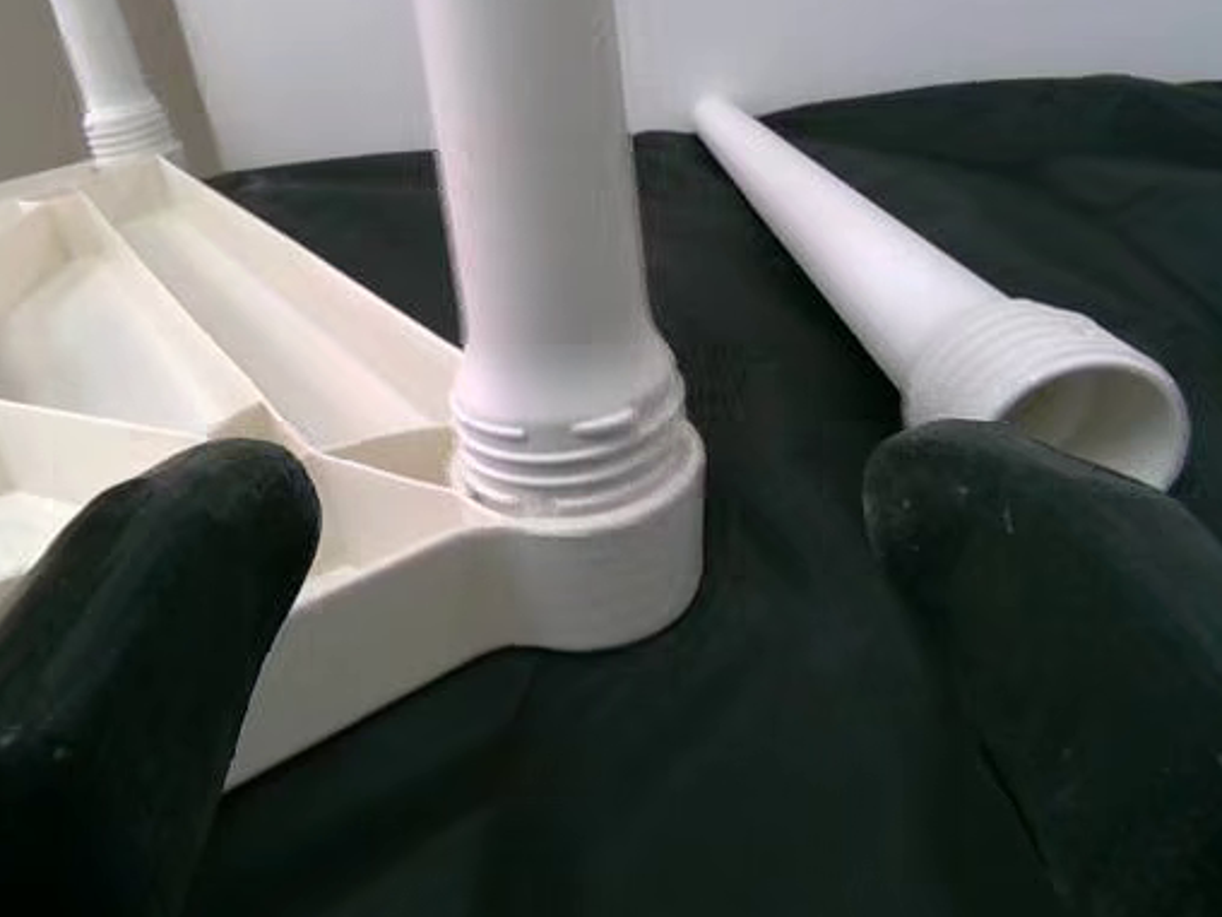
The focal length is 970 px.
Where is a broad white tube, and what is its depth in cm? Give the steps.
Position in the image: (571, 424)
Opposite edges: (441, 164), (628, 144)
Size in the image = sqrt((628 - 441)^2 + (164 - 144)^2) = 188 px
True size ≈ 3.7 cm
Distance = focal length * true size / size in the image = 970 * 3.7 / 188 = 19.1 cm
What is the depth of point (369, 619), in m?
0.19
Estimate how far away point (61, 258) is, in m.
0.47
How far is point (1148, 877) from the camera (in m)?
0.06
